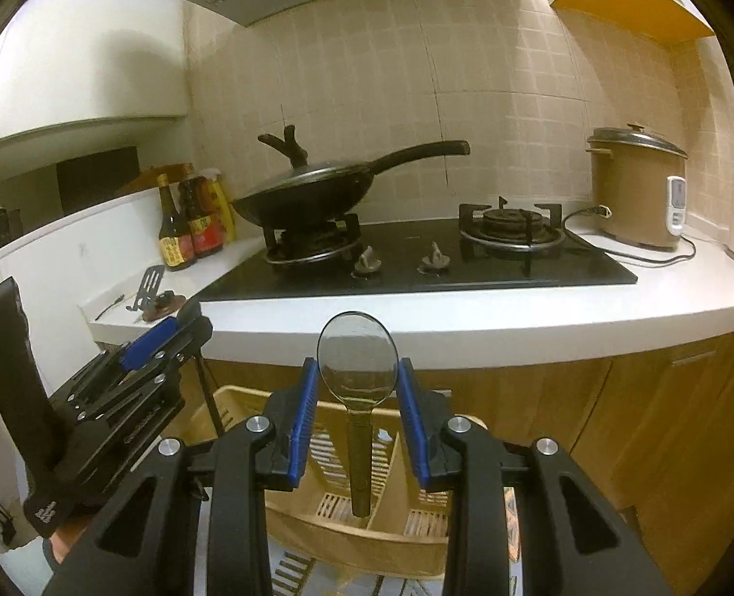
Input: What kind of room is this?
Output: It is a kitchen with a gas stove set into a white countertop.
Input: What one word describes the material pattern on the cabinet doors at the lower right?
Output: Woodgrain
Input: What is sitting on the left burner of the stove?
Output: A black frying pan with a lid
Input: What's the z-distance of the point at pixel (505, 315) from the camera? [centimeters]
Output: 29.3 centimeters
